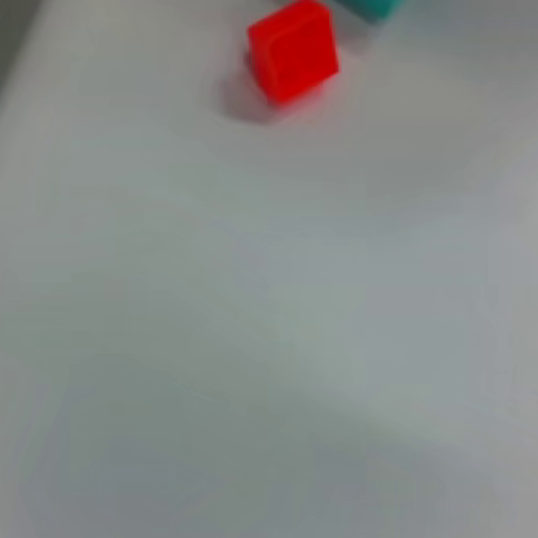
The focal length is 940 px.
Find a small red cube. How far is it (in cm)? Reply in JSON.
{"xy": [294, 50], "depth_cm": 20.5}
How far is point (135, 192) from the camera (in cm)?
21.1
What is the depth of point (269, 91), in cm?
21.1
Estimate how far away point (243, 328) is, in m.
0.205
